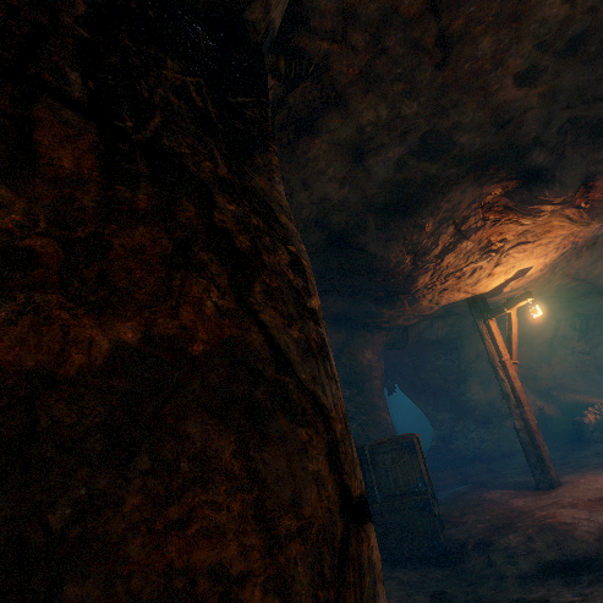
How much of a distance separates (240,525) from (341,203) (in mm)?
5216

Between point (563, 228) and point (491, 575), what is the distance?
20.6ft

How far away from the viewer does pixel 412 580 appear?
5550mm

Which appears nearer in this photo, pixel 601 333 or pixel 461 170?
pixel 461 170

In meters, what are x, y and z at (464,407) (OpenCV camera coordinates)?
(6.67, 4.30, 16.14)

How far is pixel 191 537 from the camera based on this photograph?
1.05 metres

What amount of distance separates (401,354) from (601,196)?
11.8m

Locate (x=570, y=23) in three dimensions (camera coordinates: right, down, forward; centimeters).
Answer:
(270, -279, 373)

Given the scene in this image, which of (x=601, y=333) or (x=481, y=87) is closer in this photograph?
(x=481, y=87)

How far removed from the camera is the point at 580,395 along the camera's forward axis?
56.5 ft

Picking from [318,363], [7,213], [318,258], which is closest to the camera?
[7,213]

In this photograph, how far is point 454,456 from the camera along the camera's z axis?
53.9 feet

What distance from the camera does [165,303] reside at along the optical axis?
132 cm

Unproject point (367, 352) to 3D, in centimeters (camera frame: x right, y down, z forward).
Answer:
(214, 162, 1266)

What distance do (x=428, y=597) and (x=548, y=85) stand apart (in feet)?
20.5

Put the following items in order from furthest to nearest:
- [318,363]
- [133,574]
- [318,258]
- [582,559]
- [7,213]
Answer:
[318,258] > [582,559] > [318,363] > [7,213] > [133,574]

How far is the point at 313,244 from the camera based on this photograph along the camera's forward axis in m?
6.83

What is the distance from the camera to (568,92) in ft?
14.8

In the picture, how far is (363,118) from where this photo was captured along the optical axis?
14.1ft

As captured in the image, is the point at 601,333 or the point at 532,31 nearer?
the point at 532,31

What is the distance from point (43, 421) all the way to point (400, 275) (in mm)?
6983

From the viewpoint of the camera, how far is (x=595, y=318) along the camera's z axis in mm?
17808

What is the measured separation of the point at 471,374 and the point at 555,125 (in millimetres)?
12677
